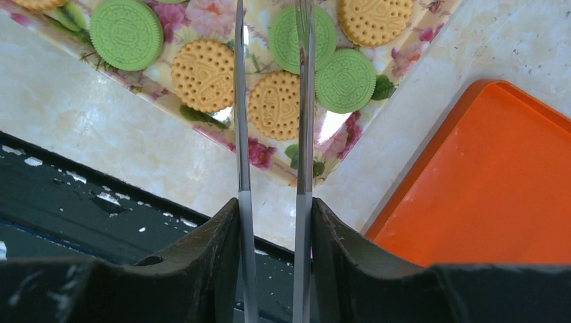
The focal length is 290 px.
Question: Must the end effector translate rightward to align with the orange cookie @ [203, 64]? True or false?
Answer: false

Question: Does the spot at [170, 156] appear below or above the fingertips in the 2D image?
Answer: above

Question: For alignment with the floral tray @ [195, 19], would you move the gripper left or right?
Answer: left

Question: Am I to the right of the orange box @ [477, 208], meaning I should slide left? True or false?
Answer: false

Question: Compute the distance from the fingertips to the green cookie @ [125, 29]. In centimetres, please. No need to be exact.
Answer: 15 cm

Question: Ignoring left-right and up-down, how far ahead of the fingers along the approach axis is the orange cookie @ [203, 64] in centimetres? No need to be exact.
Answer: 9 cm

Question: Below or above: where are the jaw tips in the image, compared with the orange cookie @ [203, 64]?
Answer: below

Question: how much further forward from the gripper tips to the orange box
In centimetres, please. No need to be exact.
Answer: 5 cm

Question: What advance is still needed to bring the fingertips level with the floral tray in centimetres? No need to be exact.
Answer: 12 cm

